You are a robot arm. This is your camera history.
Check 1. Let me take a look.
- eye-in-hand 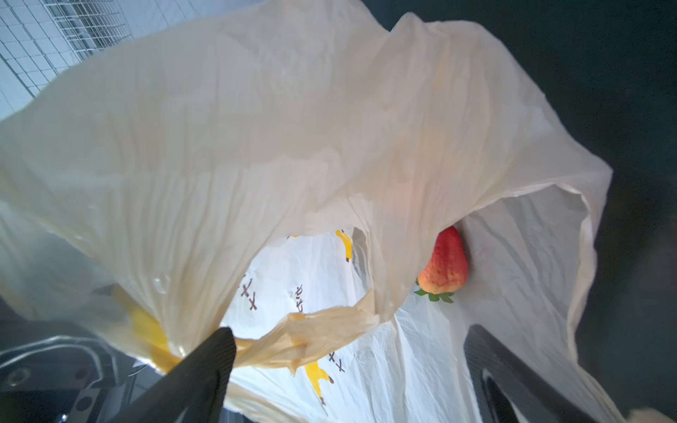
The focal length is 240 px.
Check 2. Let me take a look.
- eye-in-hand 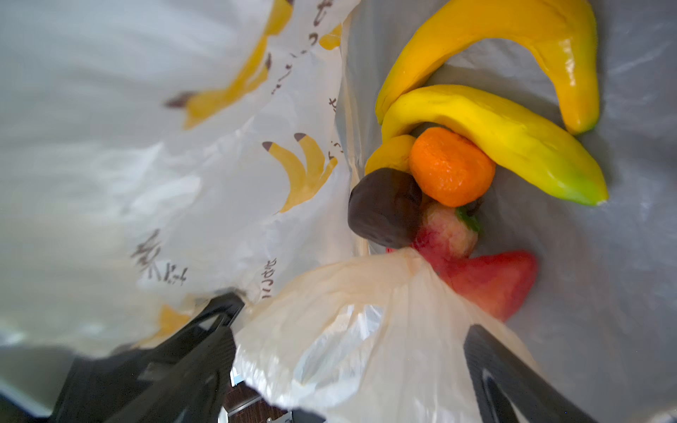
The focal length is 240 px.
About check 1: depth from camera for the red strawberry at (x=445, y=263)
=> 9.1 inches
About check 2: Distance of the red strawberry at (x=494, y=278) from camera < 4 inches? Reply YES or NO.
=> NO
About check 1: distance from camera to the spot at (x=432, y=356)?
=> 10.2 inches
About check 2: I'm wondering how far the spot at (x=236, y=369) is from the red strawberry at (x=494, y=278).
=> 6.8 inches
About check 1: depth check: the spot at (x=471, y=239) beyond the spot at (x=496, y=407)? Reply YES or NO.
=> YES
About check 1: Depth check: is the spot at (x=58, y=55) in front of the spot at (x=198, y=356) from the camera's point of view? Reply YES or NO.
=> NO
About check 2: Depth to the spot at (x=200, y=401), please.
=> 3.3 inches
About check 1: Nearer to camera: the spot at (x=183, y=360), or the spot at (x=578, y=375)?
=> the spot at (x=183, y=360)
